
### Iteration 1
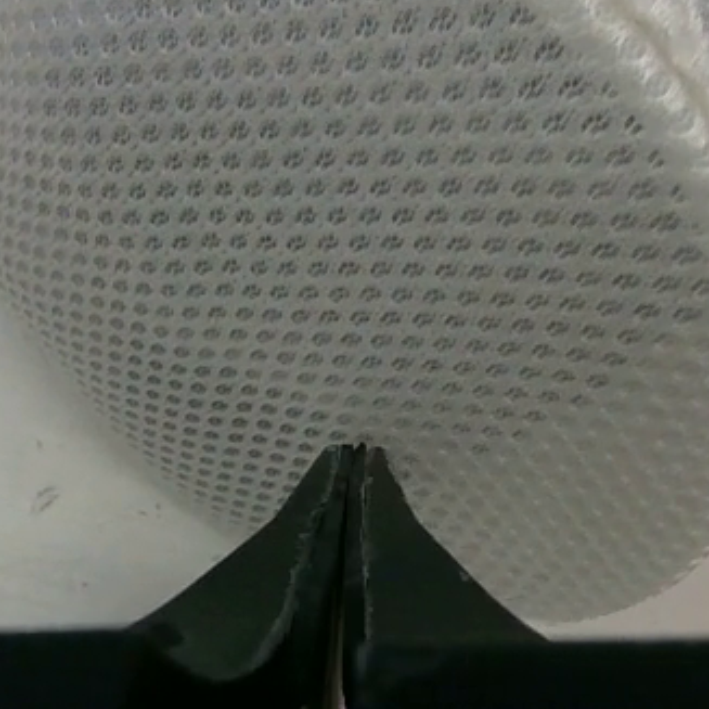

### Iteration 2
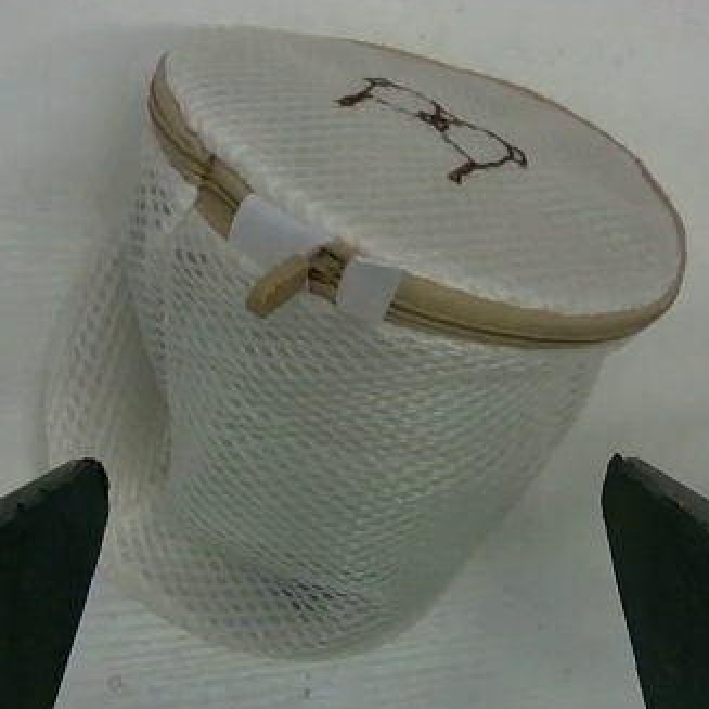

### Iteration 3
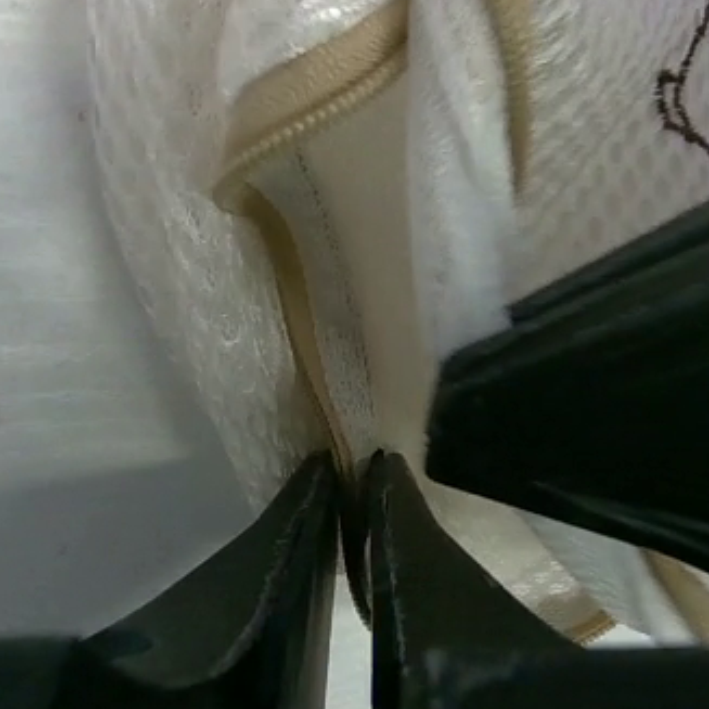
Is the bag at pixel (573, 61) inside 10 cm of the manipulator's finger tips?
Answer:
yes
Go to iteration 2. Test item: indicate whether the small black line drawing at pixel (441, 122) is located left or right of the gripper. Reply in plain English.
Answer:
The lateral correction needed for the small black line drawing at pixel (441, 122) is to the right.
